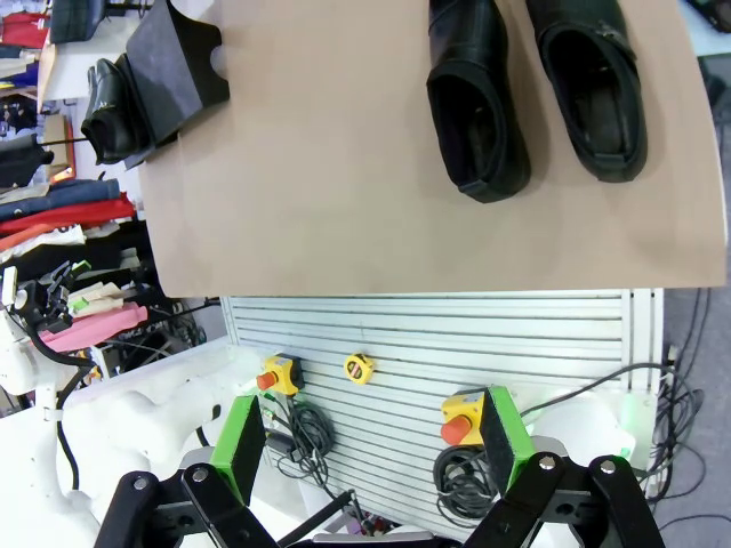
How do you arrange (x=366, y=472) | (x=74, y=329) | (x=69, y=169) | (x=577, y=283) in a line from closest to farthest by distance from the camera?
(x=577, y=283) → (x=366, y=472) → (x=74, y=329) → (x=69, y=169)

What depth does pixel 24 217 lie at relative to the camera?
4.453 feet

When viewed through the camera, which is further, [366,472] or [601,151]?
[366,472]

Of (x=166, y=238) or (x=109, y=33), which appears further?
(x=109, y=33)

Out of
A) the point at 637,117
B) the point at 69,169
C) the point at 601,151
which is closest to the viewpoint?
the point at 637,117

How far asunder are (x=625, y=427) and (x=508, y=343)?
0.739ft

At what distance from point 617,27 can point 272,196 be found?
1.814ft

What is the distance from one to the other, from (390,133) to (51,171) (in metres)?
6.106

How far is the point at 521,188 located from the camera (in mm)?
385

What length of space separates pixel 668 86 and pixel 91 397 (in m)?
2.135

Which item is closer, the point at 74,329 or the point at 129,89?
the point at 129,89

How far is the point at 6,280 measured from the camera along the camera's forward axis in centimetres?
55.5

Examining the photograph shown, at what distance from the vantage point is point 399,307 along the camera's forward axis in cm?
73.0

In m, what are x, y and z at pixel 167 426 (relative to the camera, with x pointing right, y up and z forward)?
(-0.431, -0.319, 0.795)

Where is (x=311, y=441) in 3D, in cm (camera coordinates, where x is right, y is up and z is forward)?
(-13.1, -39.2, 95.1)

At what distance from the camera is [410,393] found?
76.1 cm

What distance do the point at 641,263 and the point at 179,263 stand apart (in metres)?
0.943

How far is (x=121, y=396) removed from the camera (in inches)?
33.38

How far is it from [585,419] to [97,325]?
1895mm

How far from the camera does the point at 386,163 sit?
50.8cm

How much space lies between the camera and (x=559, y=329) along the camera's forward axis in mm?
547

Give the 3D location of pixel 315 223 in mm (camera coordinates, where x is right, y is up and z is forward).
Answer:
(-74, 85, 614)

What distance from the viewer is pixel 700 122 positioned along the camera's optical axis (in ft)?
0.883
